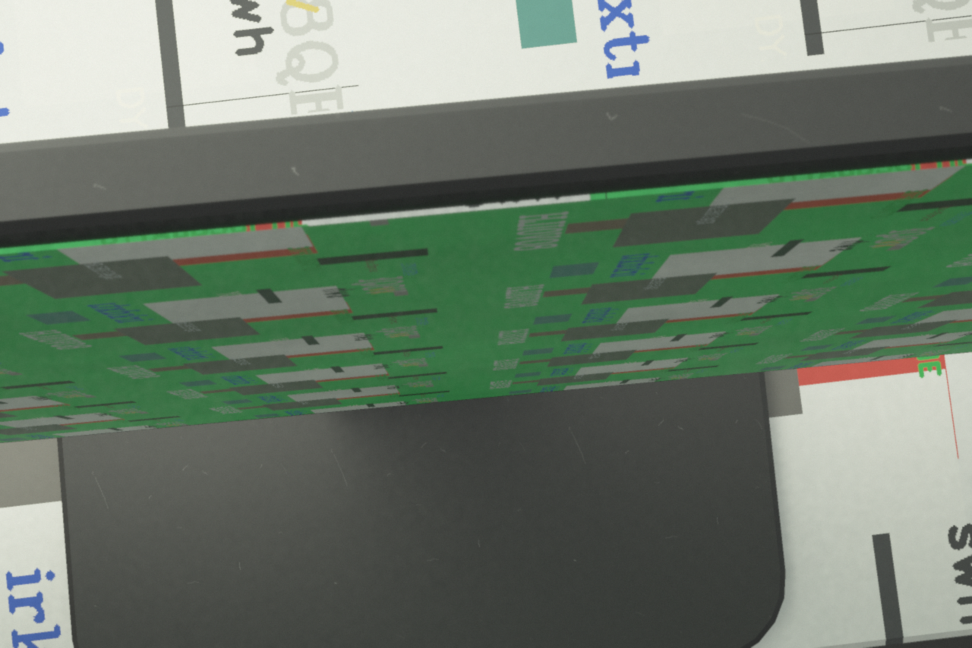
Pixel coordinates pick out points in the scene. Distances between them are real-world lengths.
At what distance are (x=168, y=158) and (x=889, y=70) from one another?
2.49 inches

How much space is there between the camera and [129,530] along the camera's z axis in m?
0.613

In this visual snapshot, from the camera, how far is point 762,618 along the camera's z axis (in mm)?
612

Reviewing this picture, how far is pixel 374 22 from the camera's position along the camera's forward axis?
638mm

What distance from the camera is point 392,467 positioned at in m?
0.615

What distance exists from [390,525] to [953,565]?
0.578 ft

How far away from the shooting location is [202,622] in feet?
2.002

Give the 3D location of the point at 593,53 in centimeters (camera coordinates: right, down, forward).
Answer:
(3.4, -8.6, 63.8)

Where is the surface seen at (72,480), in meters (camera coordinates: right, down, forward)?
(-0.127, 0.048, 0.614)

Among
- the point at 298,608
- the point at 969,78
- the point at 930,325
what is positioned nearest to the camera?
the point at 969,78

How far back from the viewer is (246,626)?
61.0 cm

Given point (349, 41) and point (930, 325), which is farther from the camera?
point (349, 41)

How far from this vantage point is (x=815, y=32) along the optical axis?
639 millimetres

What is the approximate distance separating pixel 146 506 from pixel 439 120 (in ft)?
1.501

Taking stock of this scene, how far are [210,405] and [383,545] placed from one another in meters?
0.201

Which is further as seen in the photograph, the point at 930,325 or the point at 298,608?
the point at 298,608

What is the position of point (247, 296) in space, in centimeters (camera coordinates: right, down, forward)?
(-2.8, -0.3, 23.1)

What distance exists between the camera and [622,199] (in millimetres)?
183

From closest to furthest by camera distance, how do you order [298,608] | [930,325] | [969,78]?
1. [969,78]
2. [930,325]
3. [298,608]

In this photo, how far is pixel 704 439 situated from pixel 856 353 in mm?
169

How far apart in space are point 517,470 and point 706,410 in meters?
0.061

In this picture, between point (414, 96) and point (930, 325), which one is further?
point (414, 96)

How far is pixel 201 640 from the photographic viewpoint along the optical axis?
0.610 metres
